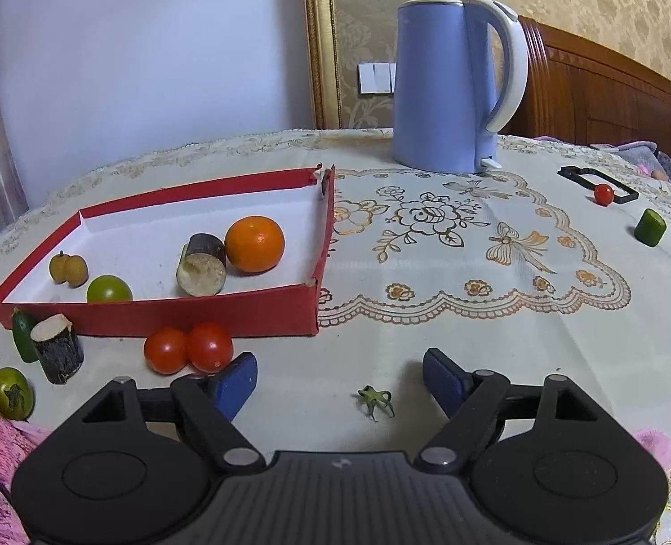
Which is farther away in this picture, the surface at 91,239 or the surface at 315,361? Answer in JSON.
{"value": "surface at 91,239"}
I'm checking: the surface at 464,100 further than 0.2 m from the camera? Answer in JSON.
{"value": true}
Which is at less depth: the surface at 120,398 or the surface at 204,151? Answer in JSON.
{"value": "surface at 120,398"}
The surface at 104,252 — depth, in metres? No need to be exact. Answer in JSON.
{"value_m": 0.29}
